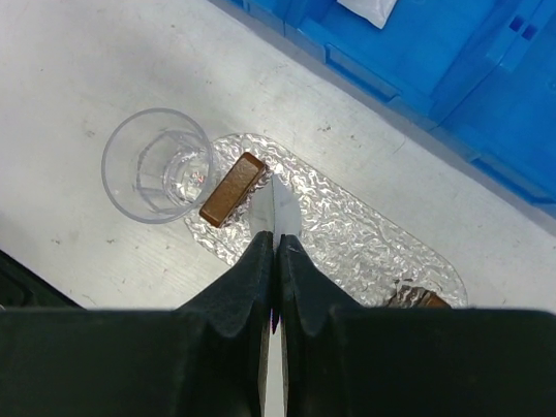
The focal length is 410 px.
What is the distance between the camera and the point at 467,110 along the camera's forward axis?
0.982 feet

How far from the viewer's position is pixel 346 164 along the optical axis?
1.239ft

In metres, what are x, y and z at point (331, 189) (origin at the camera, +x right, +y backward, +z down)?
(0.049, -0.377, -0.018)

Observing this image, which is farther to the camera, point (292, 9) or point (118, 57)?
point (118, 57)

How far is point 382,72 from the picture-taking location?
12.72 inches

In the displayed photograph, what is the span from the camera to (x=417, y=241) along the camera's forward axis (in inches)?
14.74

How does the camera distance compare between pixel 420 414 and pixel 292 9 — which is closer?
pixel 420 414

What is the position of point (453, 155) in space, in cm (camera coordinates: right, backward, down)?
(16.3, -37.4, -5.0)

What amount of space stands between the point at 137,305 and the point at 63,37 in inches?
10.58

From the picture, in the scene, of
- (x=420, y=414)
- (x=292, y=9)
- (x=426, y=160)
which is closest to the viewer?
(x=420, y=414)

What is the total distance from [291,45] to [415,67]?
0.387 feet

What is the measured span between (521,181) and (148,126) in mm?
302

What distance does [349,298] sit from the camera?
84 millimetres

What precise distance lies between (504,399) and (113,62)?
42.7 centimetres

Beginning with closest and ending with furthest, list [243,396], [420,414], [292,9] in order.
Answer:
1. [420,414]
2. [243,396]
3. [292,9]

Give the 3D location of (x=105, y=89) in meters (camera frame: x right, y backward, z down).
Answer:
(-0.165, -0.387, -0.115)

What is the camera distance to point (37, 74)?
390 mm

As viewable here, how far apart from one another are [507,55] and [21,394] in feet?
1.020

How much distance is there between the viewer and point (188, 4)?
0.384 metres

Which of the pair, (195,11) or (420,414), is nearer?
(420,414)

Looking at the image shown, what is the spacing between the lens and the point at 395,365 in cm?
3.1

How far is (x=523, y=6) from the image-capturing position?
263 mm

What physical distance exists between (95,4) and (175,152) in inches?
6.73
